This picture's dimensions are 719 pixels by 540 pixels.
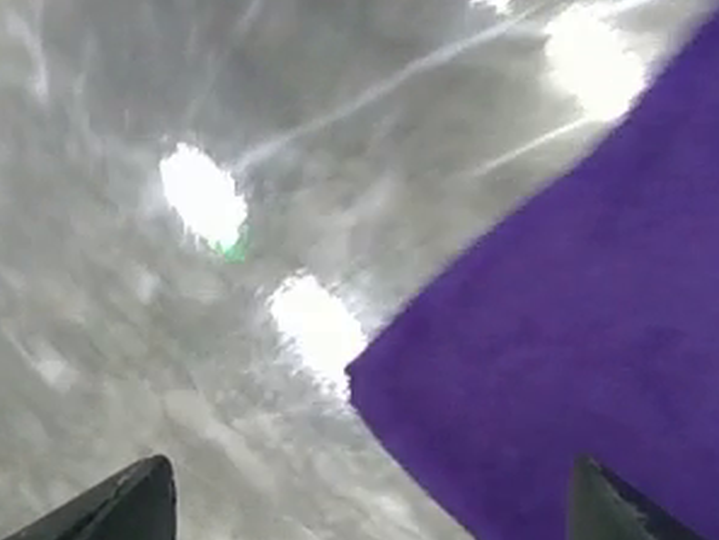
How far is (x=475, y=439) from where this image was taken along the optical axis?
23.3 cm

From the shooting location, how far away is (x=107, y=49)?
0.875 ft

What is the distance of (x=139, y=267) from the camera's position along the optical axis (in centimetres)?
26.3

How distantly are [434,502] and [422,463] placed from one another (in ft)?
0.036

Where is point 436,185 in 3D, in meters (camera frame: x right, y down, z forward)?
(0.020, -0.021, 0.241)

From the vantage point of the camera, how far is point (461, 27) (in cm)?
24.1

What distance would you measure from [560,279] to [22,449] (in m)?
0.159

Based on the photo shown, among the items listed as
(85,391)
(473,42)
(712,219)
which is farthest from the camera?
(85,391)

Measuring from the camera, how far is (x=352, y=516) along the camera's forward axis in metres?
0.245

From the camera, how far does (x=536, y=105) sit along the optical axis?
0.772 feet

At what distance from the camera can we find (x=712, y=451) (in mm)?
216

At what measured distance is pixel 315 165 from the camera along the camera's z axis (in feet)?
0.820

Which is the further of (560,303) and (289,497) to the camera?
(289,497)

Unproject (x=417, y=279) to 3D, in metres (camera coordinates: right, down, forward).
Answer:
(0.015, 0.003, 0.242)

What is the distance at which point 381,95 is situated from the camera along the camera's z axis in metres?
0.246

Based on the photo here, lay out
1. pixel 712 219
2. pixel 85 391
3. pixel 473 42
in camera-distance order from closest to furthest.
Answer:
pixel 712 219
pixel 473 42
pixel 85 391

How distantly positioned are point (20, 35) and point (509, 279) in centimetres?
15.2

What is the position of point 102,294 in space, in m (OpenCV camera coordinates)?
(-0.070, 0.007, 0.266)

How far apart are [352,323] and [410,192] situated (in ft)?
0.119

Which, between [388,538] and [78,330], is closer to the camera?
[388,538]

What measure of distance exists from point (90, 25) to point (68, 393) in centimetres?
10.1

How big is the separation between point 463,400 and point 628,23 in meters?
0.099

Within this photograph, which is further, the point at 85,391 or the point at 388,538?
the point at 85,391
